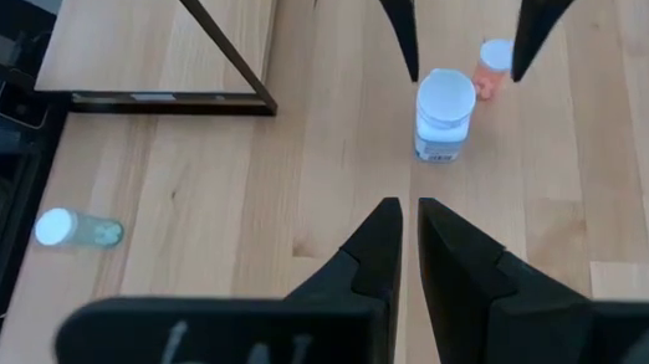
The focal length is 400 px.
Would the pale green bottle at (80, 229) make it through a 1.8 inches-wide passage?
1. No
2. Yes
2
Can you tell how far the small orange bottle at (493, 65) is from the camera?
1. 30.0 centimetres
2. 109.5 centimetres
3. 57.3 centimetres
1
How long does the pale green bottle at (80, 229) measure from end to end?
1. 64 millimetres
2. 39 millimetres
1
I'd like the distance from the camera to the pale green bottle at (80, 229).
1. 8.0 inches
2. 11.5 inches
2
